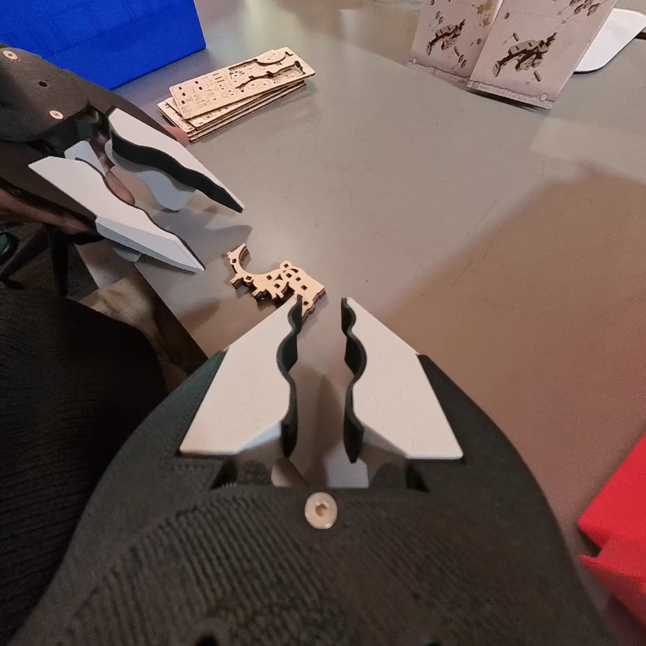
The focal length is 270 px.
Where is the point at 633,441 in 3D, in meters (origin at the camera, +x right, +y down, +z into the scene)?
(0.160, 0.061, 0.140)

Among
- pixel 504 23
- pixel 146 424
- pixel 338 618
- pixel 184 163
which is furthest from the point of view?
pixel 504 23

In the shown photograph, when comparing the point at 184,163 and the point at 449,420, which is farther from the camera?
the point at 184,163

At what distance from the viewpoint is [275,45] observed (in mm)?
406

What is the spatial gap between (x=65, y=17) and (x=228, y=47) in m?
0.200

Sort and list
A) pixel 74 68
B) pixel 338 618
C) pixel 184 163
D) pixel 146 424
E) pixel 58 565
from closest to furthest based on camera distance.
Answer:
pixel 338 618
pixel 146 424
pixel 58 565
pixel 184 163
pixel 74 68

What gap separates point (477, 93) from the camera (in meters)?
0.296

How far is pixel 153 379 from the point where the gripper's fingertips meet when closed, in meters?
0.178

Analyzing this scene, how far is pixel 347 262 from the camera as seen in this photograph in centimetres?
21.2

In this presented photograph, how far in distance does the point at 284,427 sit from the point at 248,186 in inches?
10.22

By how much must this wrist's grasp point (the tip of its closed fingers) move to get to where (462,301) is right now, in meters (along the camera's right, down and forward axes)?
(0.096, 0.000, 0.034)

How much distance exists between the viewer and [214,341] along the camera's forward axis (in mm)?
191

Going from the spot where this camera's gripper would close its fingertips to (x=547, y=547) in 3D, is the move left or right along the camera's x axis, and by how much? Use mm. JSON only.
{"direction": "right", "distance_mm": 40}

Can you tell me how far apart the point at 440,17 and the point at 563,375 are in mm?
389

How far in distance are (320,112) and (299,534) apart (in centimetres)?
38.5

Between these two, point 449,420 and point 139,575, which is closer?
point 139,575

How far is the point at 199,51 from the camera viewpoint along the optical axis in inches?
16.72

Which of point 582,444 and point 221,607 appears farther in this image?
point 582,444

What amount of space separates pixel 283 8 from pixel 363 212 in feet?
1.708

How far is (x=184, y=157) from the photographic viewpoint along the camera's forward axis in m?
0.205

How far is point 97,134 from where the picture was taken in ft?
0.623

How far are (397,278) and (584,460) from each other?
14.4 cm

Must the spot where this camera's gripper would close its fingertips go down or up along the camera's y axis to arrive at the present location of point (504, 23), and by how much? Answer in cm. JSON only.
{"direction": "up", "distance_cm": 27.4}

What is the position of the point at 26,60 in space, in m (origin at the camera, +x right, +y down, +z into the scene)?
(-0.180, -0.159, 0.165)

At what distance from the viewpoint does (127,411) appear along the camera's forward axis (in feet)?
0.641

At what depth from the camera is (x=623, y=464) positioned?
0.132 m

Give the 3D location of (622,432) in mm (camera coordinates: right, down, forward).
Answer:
(157, 57, 142)
